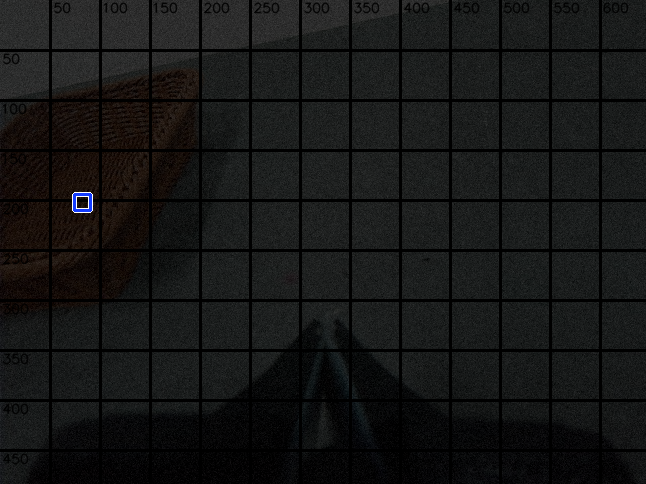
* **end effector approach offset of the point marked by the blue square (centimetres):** 28.1
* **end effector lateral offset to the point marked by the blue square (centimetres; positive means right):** -22.2
